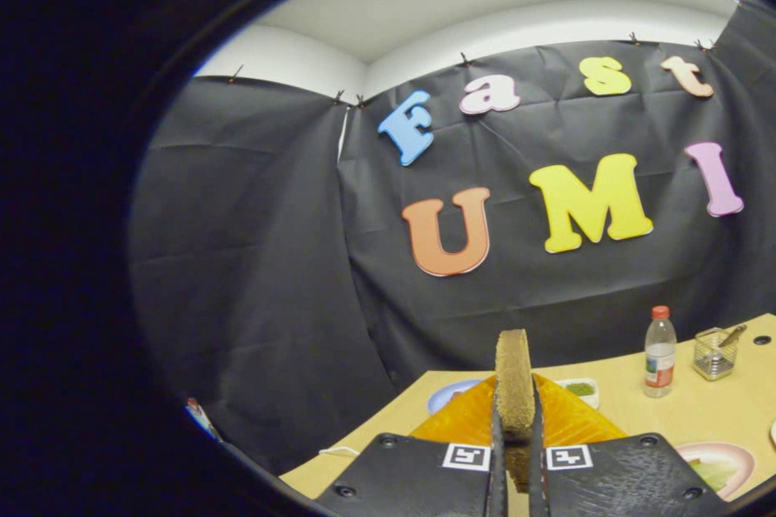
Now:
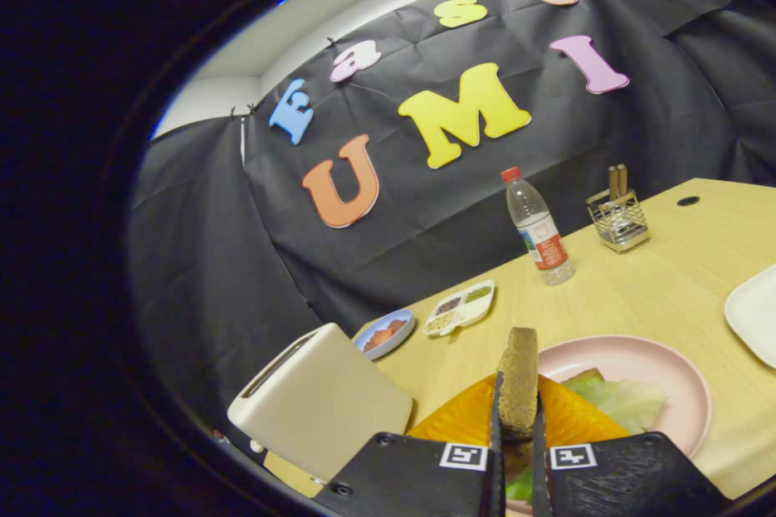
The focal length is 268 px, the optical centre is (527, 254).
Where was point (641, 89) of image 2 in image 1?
[748, 211]
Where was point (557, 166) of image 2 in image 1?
[662, 283]
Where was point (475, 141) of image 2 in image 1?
[596, 237]
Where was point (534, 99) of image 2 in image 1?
[659, 208]
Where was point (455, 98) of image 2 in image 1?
[589, 184]
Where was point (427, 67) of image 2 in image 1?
[567, 137]
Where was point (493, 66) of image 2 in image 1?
[631, 160]
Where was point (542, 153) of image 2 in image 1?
[652, 267]
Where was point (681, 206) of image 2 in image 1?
[756, 344]
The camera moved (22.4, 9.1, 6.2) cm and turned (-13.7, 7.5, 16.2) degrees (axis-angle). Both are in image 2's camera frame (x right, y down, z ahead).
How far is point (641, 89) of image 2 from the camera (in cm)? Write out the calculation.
In image 1: (748, 211)
Lens distortion: too large to triangulate
Depth ~ 69.2 cm
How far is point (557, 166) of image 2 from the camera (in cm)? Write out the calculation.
In image 1: (662, 283)
Lens distortion: too large to triangulate
Depth ~ 77.7 cm
